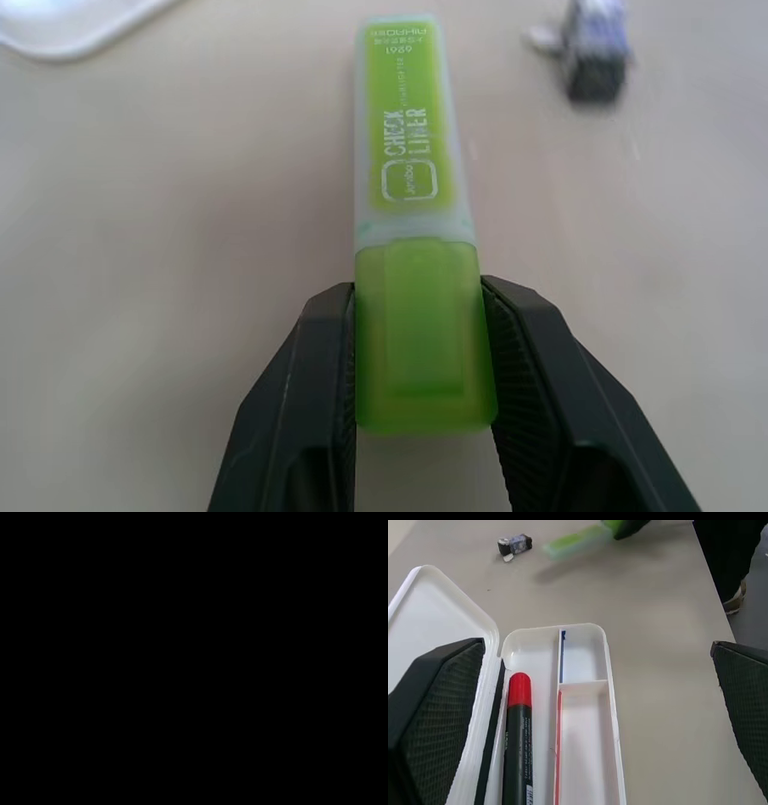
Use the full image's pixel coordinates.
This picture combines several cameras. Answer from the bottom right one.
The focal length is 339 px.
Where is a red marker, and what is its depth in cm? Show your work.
Pixel: (516, 748)
Endpoints: (504, 751), (531, 751)
Size in pixels = 531 − 504 = 27 px
True size ≈ 1.7 cm
Depth = focal length × true size ÷ size in pixels = 339 × 1.7 ÷ 27 = 21.3 cm
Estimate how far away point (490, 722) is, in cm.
22.6
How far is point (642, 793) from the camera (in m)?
0.201
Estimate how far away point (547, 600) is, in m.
0.342
